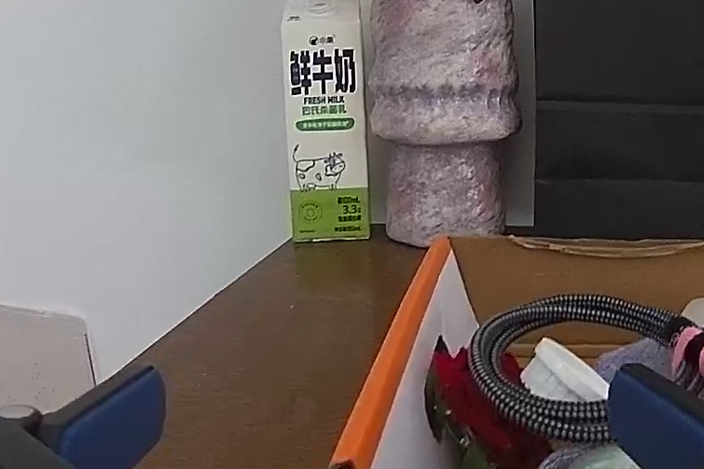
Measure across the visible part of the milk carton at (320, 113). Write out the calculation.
Physical size: about 7.1 cm
Edge pixels: (285, 115), (363, 111)
Size in the image = sqrt((363 - 285)^2 + (115 - 111)^2) = 78 px
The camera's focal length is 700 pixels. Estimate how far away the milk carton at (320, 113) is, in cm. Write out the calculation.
Distance from the camera = focal length * physical size / size in the image = 700 * 7.1 / 78 = 63.7 cm
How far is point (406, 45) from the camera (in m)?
0.57
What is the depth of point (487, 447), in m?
0.24
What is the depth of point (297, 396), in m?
0.35
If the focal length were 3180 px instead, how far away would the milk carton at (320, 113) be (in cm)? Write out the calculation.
Distance from the camera = focal length * physical size / size in the image = 3180 * 7.1 / 78 = 289.5 cm
